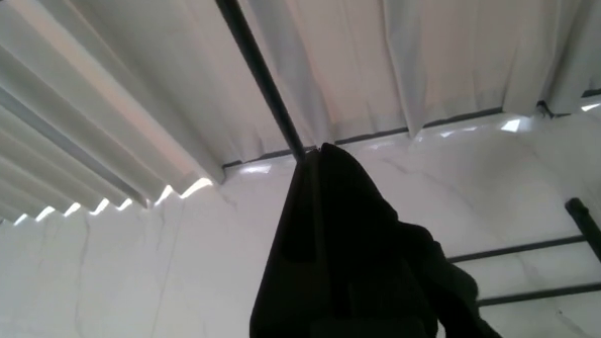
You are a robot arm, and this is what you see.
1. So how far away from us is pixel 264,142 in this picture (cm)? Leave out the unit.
155.8
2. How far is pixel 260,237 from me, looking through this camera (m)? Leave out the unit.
1.379
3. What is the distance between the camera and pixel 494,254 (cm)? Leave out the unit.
107.5
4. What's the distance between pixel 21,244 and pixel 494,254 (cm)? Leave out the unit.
233.0
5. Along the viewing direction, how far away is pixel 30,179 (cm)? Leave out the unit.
159.3
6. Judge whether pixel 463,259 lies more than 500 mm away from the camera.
Yes.
